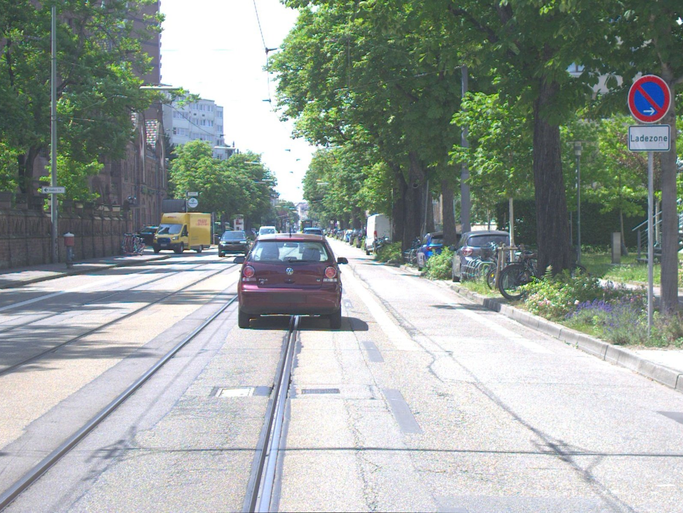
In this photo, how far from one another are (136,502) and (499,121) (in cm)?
2730

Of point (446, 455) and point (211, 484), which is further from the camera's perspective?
point (446, 455)

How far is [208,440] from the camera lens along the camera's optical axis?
34.4 ft

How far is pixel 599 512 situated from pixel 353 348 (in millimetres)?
10585

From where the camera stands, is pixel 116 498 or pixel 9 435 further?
pixel 9 435

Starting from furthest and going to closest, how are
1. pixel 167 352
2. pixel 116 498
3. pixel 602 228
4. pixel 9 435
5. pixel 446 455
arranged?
pixel 602 228
pixel 167 352
pixel 9 435
pixel 446 455
pixel 116 498

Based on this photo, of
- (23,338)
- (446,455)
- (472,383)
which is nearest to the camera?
(446,455)

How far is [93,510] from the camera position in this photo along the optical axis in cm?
796

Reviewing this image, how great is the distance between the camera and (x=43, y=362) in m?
16.9

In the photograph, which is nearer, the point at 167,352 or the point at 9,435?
the point at 9,435

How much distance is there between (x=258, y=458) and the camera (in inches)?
387

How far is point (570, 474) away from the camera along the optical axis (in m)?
9.37

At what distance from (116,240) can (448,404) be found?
6727 centimetres

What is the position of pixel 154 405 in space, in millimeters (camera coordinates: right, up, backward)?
(-1631, -1294, -12755)

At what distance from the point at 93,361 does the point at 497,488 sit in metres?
8.85

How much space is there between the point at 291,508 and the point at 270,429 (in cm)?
311

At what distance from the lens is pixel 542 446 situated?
10.6m

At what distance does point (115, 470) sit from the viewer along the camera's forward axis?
9340 mm

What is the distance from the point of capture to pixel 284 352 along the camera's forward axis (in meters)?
17.9

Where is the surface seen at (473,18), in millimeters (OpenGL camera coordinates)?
(2571, 4604, -28556)

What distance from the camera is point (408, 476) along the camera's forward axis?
9.03m

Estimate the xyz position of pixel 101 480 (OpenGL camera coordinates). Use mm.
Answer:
(-1455, -1347, -8864)

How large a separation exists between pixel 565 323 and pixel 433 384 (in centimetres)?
890
